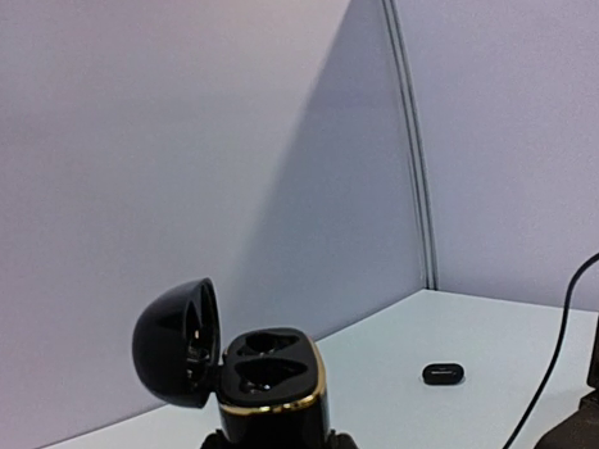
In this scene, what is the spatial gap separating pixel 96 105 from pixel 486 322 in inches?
32.32

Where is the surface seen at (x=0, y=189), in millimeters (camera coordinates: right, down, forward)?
(-431, -52, 529)

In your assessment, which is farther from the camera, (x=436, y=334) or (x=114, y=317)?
(x=436, y=334)

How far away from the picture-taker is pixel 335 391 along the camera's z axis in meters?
0.668

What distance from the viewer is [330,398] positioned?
2.129 ft

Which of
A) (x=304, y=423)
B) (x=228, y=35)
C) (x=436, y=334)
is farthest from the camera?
(x=436, y=334)

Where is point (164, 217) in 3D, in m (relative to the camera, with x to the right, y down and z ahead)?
(-0.221, -0.012, 0.695)

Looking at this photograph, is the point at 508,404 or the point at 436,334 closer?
the point at 508,404

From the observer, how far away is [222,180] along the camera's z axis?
76.1 centimetres

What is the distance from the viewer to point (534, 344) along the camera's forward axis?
68.2 centimetres

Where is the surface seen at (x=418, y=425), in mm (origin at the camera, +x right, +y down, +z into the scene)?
(165, 272, 539)

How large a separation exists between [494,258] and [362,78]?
0.526 meters

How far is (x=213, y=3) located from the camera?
738 mm

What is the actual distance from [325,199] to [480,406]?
51.6 cm

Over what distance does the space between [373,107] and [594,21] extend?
544 mm

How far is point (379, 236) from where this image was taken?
1.015 meters

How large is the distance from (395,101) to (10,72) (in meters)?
0.857

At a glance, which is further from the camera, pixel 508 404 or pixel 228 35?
pixel 228 35

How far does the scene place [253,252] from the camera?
80.3 cm

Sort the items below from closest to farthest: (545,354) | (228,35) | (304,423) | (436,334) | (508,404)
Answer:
(304,423), (508,404), (545,354), (228,35), (436,334)

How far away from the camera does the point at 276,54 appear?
32.62 inches

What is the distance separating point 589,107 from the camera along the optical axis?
721 millimetres

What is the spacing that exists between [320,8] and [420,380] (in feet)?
2.583
